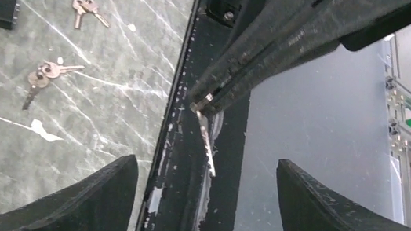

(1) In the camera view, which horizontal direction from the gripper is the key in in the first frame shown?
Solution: Left
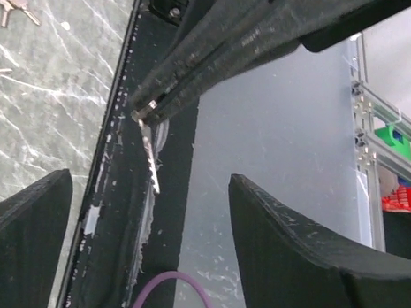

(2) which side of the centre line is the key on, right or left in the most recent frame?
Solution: Left
